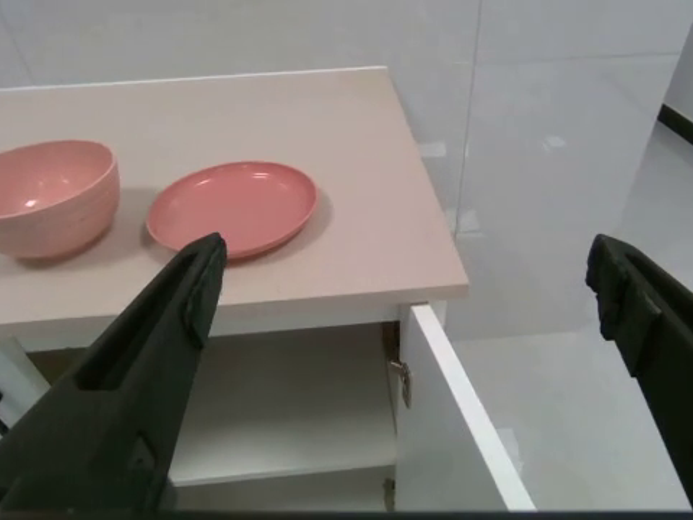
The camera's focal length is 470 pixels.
* **the bowl at (28,195) / the spot at pixel (299,81) distance:** 449 millimeters
* **proximity winner the spot at pixel (469,254) vs the white cabinet door at (459,419):** the white cabinet door at (459,419)
* **less depth (the bowl at (28,195) vs the spot at pixel (299,81)):** the bowl at (28,195)
* **the spot at pixel (107,214) distance from viewpoint:** 457 millimeters
* **lens-to-spot at pixel (103,127) distance:** 691 millimeters
